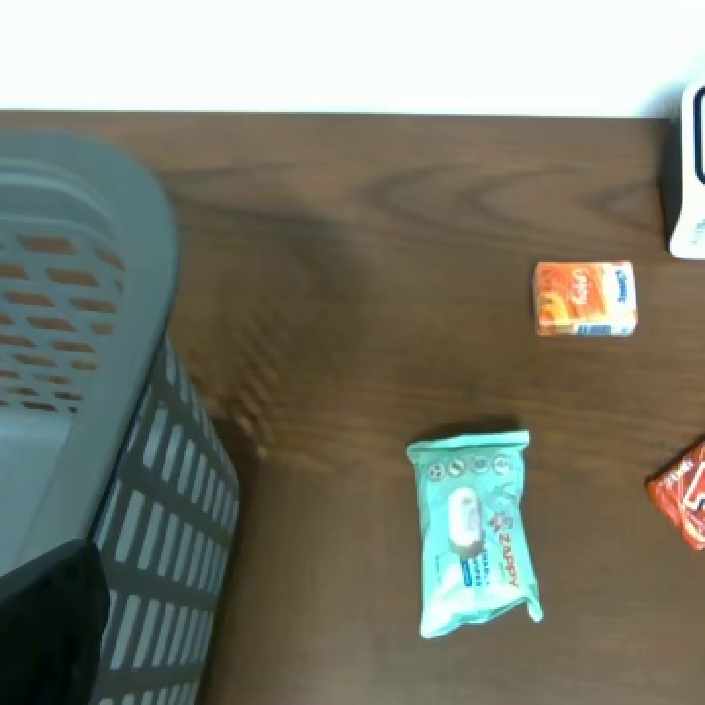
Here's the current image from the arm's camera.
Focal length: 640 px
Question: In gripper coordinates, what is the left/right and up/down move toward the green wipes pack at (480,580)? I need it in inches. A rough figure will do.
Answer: Aligning the claw with the green wipes pack at (480,580) in the gripper's own frame takes 2 inches to the right and 9 inches down.

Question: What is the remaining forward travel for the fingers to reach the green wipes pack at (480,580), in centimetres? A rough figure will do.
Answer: The remaining forward travel before the fingers are even with the green wipes pack at (480,580) is 22 centimetres.

